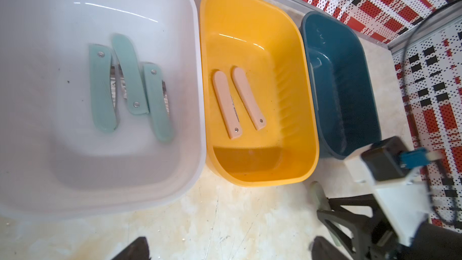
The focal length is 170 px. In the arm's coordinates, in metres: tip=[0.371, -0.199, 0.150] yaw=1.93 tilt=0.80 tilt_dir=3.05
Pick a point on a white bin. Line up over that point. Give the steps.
White bin: at (60, 169)
Going straight down, the gripper lands at: (184, 216)
Error right in the picture ≈ -0.128 m
Error up in the picture ≈ 0.049 m
Picture right, in the arm's axes = (cos(yaw), sin(yaw)) = (cos(1.93), sin(1.93)) = (-0.352, 0.936)
Picture up, in the arm's axes = (-sin(yaw), cos(yaw)) = (-0.936, -0.352)
Move = error right · picture right + error up · picture up = -0.128 · (-0.352, 0.936) + 0.049 · (-0.936, -0.352) = (-0.001, -0.137) m
Target = tip + move = (0.371, -0.199) + (-0.001, -0.137) = (0.370, -0.336) m
Length of the move = √((-0.001)² + (-0.137)²) = 0.137 m
Lined up to begin with (within 0.02 m)? 0.137 ≥ 0.02, so no
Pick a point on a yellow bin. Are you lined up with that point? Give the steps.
Yellow bin: at (251, 36)
Going straight down, the gripper lands at: (184, 216)
Error right in the picture ≈ 0.093 m
Error up in the picture ≈ 0.271 m
Picture right, in the arm's axes = (cos(yaw), sin(yaw)) = (cos(1.93), sin(1.93)) = (-0.352, 0.936)
Picture up, in the arm's axes = (-sin(yaw), cos(yaw)) = (-0.936, -0.352)
Move = error right · picture right + error up · picture up = 0.093 · (-0.352, 0.936) + 0.271 · (-0.936, -0.352) = (-0.286, -0.008) m
Target = tip + move = (0.371, -0.199) + (-0.286, -0.008) = (0.085, -0.207) m
Length of the move = √((-0.286)² + (-0.008)²) = 0.286 m
Lined up (within 0.02 m)? 0.286 ≥ 0.02, so no
